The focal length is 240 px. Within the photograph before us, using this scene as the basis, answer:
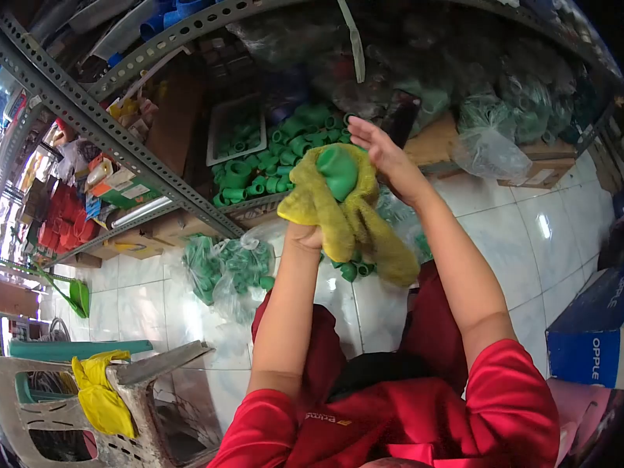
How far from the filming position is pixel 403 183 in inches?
11.84

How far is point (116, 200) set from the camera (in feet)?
1.916

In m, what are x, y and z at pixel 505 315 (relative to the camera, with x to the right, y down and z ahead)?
(0.273, 0.108, 0.239)

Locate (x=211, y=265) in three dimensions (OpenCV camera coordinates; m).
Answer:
(-0.361, 0.113, 0.811)

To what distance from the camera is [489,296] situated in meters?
0.241

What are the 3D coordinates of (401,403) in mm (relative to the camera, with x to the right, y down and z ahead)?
(116, 206, 226)

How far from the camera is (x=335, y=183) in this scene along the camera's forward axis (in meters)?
0.295

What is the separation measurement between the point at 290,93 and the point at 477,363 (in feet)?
2.470

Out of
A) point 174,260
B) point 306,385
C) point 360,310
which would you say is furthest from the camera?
point 174,260

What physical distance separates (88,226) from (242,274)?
642mm

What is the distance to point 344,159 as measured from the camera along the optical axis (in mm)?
291

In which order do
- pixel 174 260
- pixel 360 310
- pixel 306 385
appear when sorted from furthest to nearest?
pixel 174 260 > pixel 360 310 > pixel 306 385

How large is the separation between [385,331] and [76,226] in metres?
1.223

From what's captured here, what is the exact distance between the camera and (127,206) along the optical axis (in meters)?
0.631

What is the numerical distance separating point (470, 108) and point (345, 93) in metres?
0.376

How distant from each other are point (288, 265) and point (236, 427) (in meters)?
0.240

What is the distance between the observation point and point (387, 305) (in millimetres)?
762

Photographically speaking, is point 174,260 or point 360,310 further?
point 174,260

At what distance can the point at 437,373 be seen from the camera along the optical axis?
13.57 inches

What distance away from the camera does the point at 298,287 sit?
0.339 metres

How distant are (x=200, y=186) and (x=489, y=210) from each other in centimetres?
114.2
